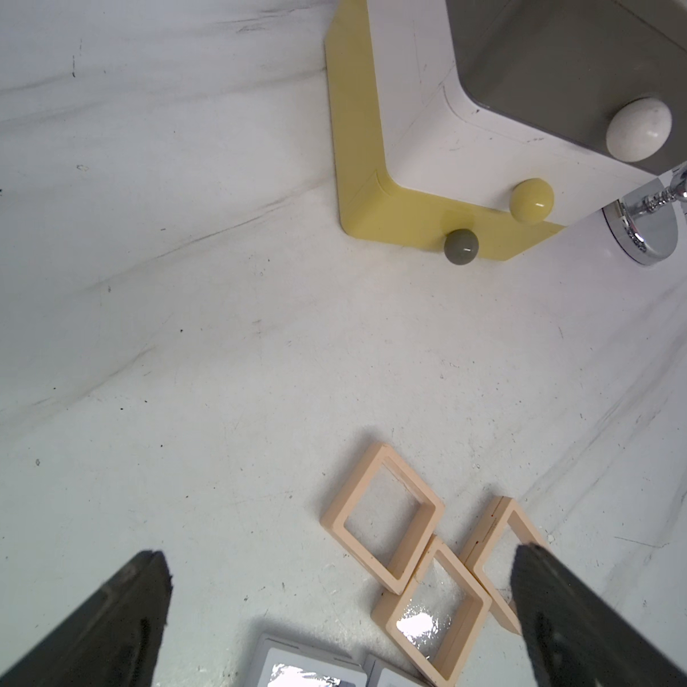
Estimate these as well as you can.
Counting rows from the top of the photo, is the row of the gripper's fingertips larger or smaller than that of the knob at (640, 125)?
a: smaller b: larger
b
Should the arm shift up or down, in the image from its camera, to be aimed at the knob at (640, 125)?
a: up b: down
a
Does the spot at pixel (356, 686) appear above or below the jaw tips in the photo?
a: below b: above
a
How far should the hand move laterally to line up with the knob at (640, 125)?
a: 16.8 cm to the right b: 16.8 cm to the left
a
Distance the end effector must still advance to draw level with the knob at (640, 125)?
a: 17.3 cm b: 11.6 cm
a
